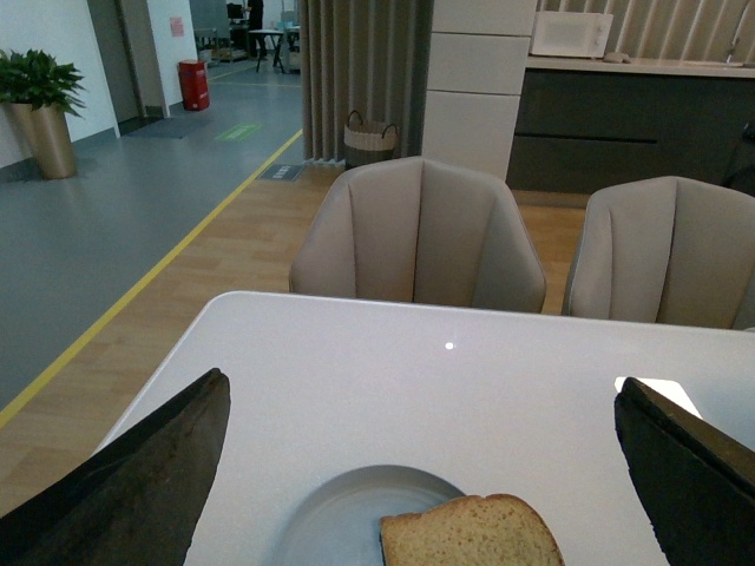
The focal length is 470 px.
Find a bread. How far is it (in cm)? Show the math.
Location: (472, 538)
Opposite edges: (381, 530), (549, 530)
Apparent span = 549 - 381 = 168 px
Physical span ≈ 14.4 cm
Distance = focal length * physical span / apparent span = 470 * 14.4 / 168 = 40.3 cm
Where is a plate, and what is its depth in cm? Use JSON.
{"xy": [342, 518], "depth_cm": 44.8}
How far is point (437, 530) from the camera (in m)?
0.41
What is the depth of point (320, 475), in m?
0.50
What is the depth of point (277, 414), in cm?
57.6
